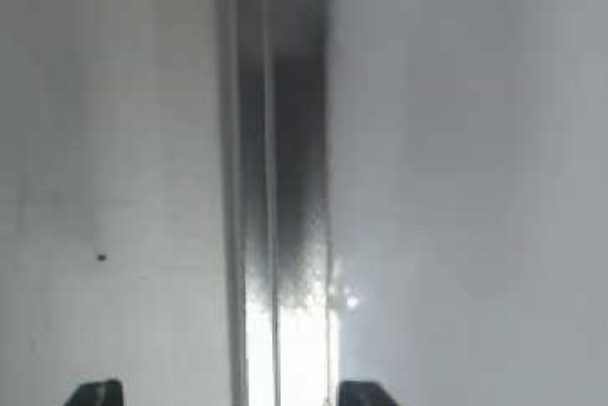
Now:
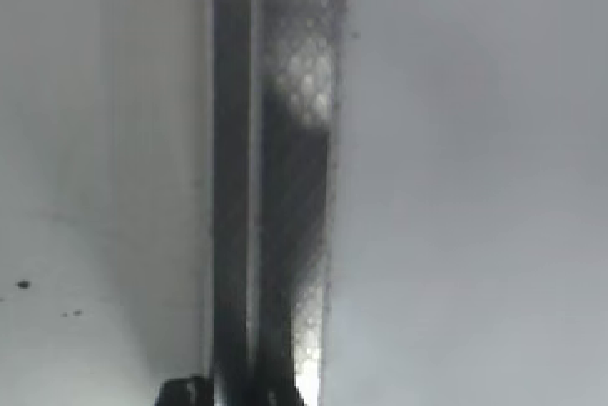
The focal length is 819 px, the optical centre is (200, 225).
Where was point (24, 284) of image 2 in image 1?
[102, 257]
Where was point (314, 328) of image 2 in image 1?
[321, 278]
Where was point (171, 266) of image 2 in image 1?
[212, 237]
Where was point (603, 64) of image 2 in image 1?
[529, 79]
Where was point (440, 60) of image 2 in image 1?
[407, 78]
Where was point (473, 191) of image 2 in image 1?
[438, 176]
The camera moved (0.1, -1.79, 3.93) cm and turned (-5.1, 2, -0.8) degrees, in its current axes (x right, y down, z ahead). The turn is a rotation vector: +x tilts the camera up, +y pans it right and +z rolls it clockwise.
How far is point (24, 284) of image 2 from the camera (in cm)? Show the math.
In image 1: (102, 257)
Lens distortion: small
With the camera's turn undone = (102, 257) rotated by (5.1, -2, 0.8) degrees = (73, 182)
Parallax in y = 182 − 284 = -102 px
Pixels from centre = 182 − 225 = -43 px
Depth = (focal length × move down − pixels from centre × move ahead) ÷ parallax = (819 × (-1.79) − (-43) × 3.93) ÷ (-102) = (-1466.01 − (-168.99)) ÷ (-102) = -1297.02 ÷ (-102) = 12.7 cm
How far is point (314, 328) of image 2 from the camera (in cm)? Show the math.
In image 1: (321, 278)
Lens distortion: small
With the camera's turn undone = (321, 278) rotated by (5.1, -2, 0.8) degrees = (291, 206)
Parallax in y = 206 − 328 = -122 px
Pixels from centre = 206 − 225 = -19 px
Depth = (focal length × move down − pixels from centre × move ahead) ÷ parallax = (819 × (-1.79) − (-19) × 3.93) ÷ (-122) = (-1466.01 − (-74.67)) ÷ (-122) = -1391.34 ÷ (-122) = 11.4 cm
